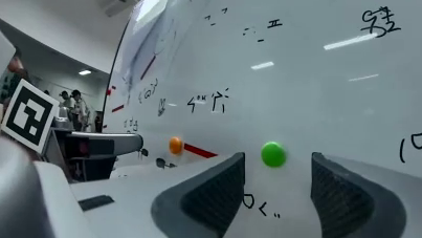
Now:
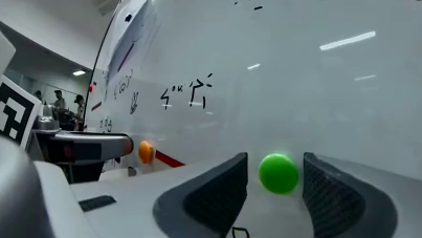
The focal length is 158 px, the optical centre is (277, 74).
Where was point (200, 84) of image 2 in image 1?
[220, 95]
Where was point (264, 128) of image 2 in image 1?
[265, 126]
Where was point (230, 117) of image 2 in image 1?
[243, 119]
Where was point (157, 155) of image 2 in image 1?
[186, 147]
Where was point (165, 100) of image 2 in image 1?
[192, 106]
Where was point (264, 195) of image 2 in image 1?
[264, 170]
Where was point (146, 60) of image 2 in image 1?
[170, 72]
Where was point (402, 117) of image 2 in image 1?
[352, 122]
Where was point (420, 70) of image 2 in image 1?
[368, 91]
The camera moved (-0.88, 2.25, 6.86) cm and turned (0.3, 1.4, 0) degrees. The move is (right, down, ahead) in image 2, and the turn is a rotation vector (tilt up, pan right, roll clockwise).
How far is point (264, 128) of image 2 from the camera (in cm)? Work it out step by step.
Match in image 1: (265, 126)
Lens distortion: small
With the camera's turn undone = (265, 126) rotated by (-0.3, -1.4, 0) degrees = (261, 127)
Parallax in x = 261 - 264 = -3 px, too small to triangulate
Depth by eye ≈ 12.3 cm
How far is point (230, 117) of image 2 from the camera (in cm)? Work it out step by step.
Match in image 1: (243, 119)
Lens distortion: small
With the camera's turn undone = (243, 119) rotated by (-0.3, -1.4, 0) degrees = (239, 120)
Parallax in x = 239 - 230 = 9 px, too small to triangulate
Depth by eye ≈ 13.6 cm
